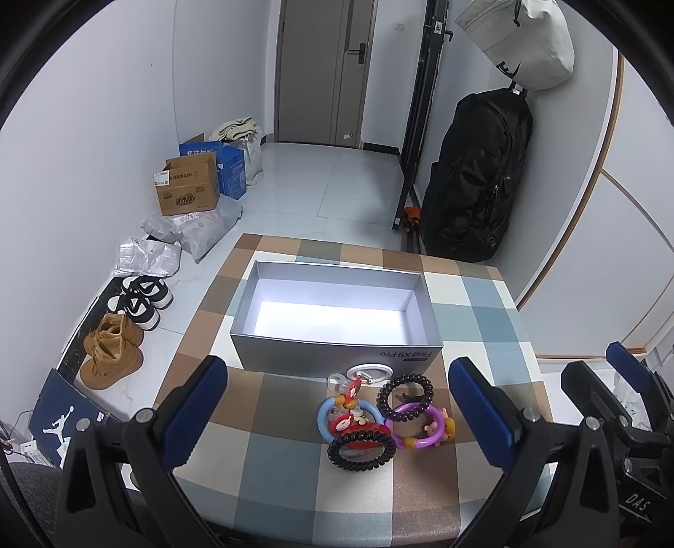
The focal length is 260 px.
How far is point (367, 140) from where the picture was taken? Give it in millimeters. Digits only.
2173

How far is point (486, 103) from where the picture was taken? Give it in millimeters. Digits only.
366

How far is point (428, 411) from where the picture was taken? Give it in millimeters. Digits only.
208

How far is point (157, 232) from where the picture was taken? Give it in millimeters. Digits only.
904

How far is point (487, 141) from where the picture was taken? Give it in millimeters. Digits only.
379

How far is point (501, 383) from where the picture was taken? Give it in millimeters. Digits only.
243

